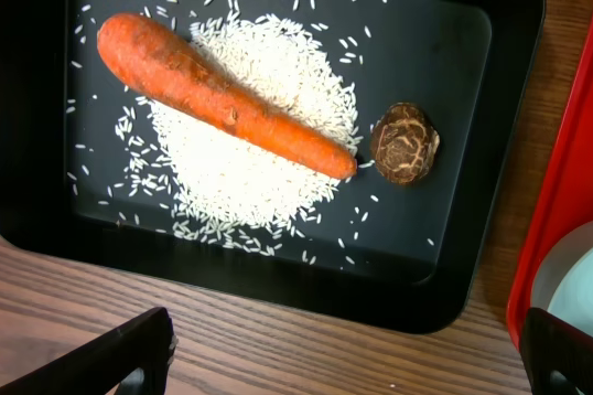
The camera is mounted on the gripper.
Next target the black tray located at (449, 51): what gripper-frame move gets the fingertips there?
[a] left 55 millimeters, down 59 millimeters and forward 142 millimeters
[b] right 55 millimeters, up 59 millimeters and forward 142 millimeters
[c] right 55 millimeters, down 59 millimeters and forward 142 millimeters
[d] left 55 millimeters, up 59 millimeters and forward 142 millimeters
b
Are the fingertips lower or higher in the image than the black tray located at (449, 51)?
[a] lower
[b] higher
a
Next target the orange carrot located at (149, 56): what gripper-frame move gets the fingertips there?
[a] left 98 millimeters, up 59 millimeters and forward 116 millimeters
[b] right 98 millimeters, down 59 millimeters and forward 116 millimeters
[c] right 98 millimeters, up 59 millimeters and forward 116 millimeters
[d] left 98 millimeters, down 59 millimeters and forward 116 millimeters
a
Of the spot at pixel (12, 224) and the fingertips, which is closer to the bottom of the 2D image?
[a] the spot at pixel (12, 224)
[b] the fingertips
b
